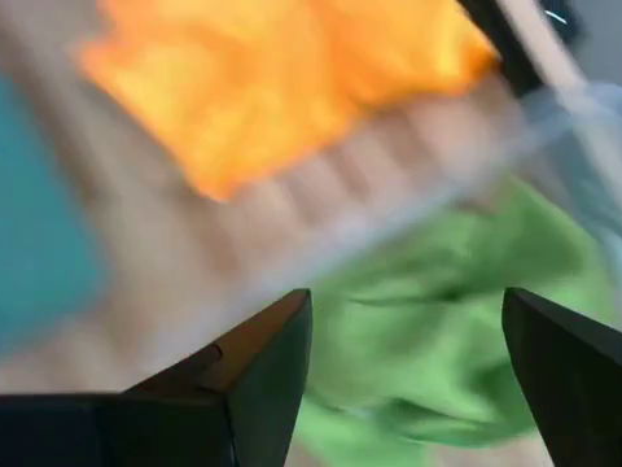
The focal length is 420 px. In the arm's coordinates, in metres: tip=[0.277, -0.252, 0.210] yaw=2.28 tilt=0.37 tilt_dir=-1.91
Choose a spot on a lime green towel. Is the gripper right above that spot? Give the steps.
Lime green towel: pixel (455, 339)
Going straight down, the gripper lands at: (437, 253)
Offset right in the image ≈ 0.012 m
Offset up in the image ≈ -0.046 m
Image right, in the arm's axes = (cos(yaw), sin(yaw)) = (cos(2.28), sin(2.28)) = (-0.651, 0.759)
Image up, in the arm's axes = (-sin(yaw), cos(yaw)) = (-0.759, -0.651)
Move = offset right × image right + offset up × image up = 0.012 × (-0.651, 0.759) + (-0.046) × (-0.759, -0.651) = (0.027, 0.039) m
New position = tip + move = (0.277, -0.252) + (0.027, 0.039) = (0.304, -0.213) m
Distance to move = √(0.027² + 0.039²) = 0.047 m
Lined up (within 0.02 m)? 0.047 ≥ 0.02, so no
